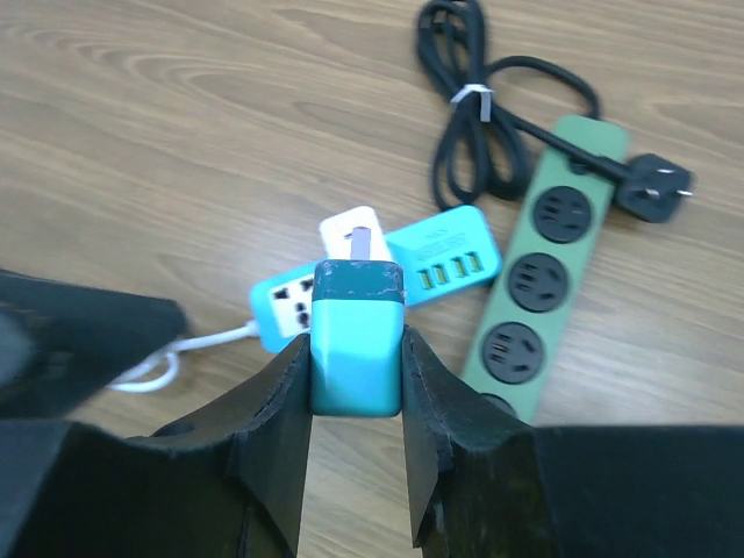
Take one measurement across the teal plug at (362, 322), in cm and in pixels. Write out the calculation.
True size ≈ 2.6 cm
Opposite edges: (312, 320), (402, 324)
Size in pixels = √((402 - 312)² + (324 - 320)²) = 90 px
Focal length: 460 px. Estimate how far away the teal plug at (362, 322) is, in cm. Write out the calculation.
Distance = focal length · true size / size in pixels = 460 · 2.6 / 90 = 13.3 cm
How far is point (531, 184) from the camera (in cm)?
29.9
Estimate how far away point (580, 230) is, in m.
0.273
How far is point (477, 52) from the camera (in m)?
0.307
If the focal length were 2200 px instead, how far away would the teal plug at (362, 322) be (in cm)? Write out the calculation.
Distance = focal length · true size / size in pixels = 2200 · 2.6 / 90 = 63.6 cm
